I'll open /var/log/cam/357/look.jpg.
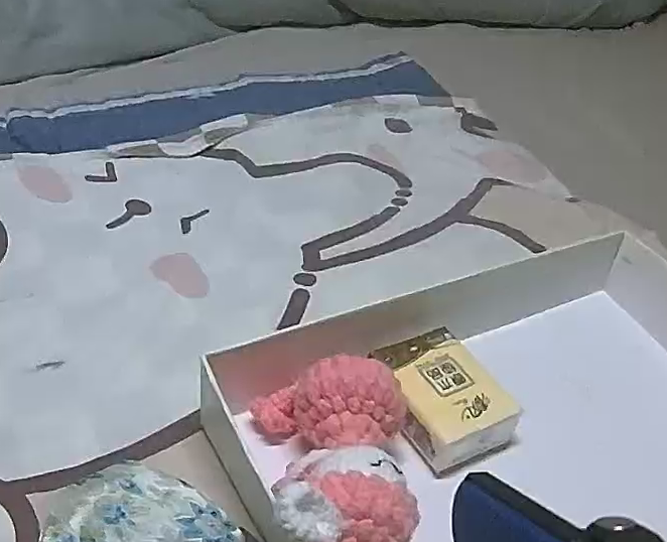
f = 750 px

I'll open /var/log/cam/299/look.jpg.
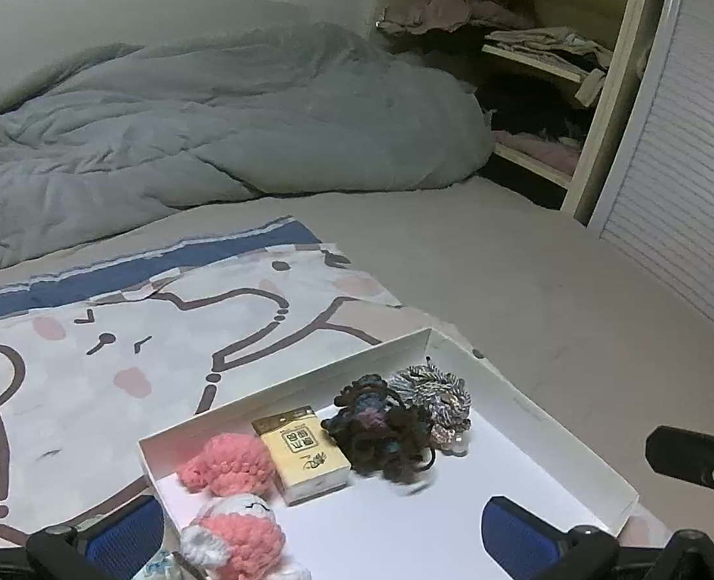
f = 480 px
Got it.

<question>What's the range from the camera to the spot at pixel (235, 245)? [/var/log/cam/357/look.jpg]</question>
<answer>roughly 49.1 cm</answer>
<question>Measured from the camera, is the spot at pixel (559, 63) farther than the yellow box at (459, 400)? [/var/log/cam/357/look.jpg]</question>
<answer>yes</answer>
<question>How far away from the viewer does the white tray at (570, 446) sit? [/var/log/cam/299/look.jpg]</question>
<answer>roughly 38.8 cm</answer>
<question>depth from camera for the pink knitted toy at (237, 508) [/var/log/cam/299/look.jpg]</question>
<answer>roughly 26.8 cm</answer>
